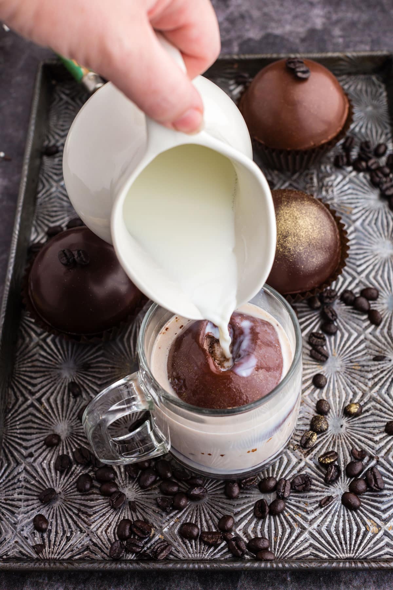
Could you tell me whether the chocolate dome at (208, 366) would fit into a gap 3.1 cm wide? Write 1 for yes and 0 for no. 0
Could you tell me whether the white ceramic pitcher would fit into a gap 20 cm wide? Write 1 for yes and 0 for no. 1
Could you tell me whether the glass mug would fit into a gap 7 cm wide? Write 1 for yes and 0 for no. 0
Give the depth of the white ceramic pitcher relative to the camera. A rough figure will do. 41 cm
